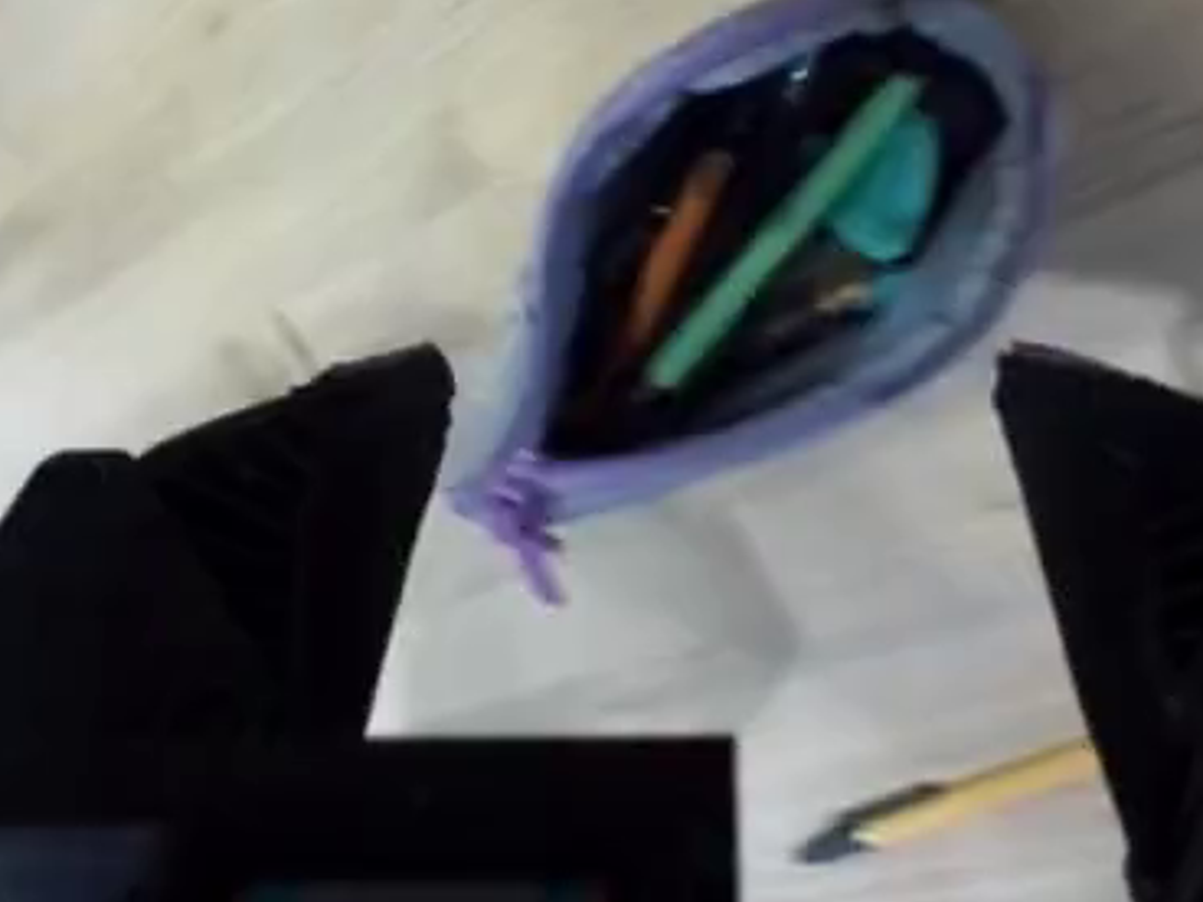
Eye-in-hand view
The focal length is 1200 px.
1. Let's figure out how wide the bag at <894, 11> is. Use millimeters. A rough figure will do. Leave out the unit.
99
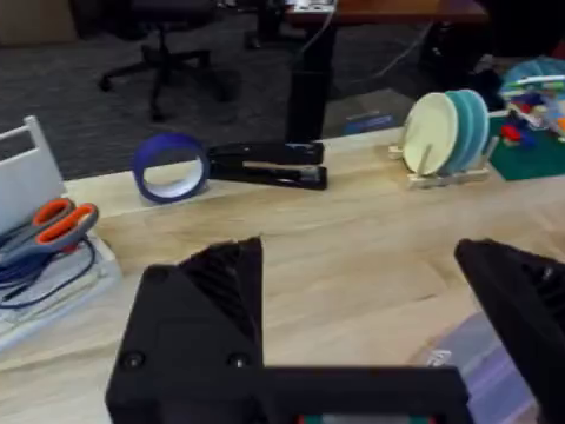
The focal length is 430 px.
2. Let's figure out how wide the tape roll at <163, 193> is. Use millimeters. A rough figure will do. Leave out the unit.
94
